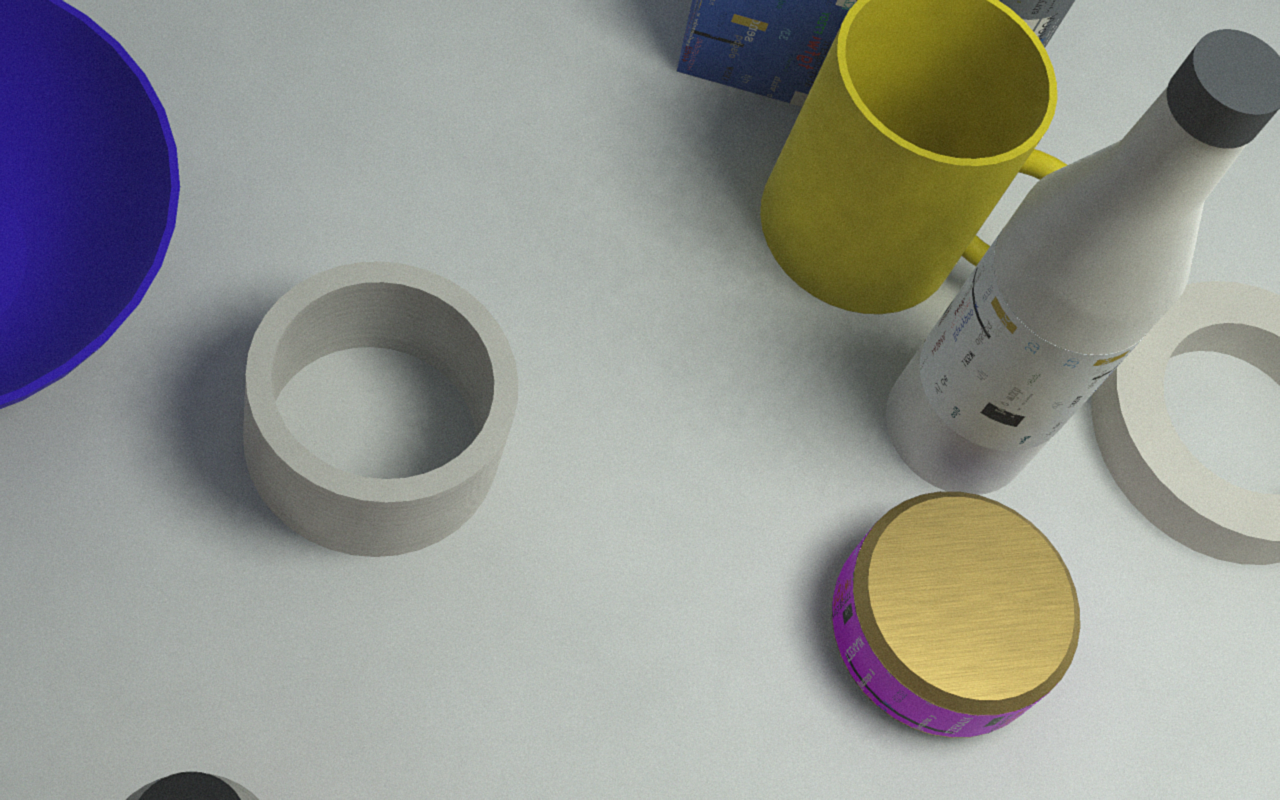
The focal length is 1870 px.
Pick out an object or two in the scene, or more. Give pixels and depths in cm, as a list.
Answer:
- can (955, 614): 65.8 cm

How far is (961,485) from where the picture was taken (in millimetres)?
715

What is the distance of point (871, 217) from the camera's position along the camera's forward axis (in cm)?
69.4

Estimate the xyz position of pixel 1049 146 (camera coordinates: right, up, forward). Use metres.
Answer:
(0.178, 0.110, 0.810)

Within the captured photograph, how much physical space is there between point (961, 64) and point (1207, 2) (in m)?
0.206

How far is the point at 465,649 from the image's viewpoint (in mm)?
652

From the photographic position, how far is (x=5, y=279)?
2.217 ft

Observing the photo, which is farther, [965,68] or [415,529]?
[965,68]

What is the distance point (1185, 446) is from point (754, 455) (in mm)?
168

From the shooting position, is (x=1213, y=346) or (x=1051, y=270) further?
(x=1213, y=346)

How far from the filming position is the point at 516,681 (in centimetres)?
65.0

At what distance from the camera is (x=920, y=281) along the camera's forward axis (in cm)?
73.4

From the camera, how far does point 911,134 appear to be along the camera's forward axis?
0.771 m

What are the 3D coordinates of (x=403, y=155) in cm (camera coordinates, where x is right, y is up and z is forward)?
(-9.4, 9.7, 74.0)

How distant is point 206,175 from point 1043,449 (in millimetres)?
343

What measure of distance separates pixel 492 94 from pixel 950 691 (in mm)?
304

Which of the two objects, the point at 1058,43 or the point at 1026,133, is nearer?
the point at 1026,133

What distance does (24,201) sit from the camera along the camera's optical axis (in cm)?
69.0
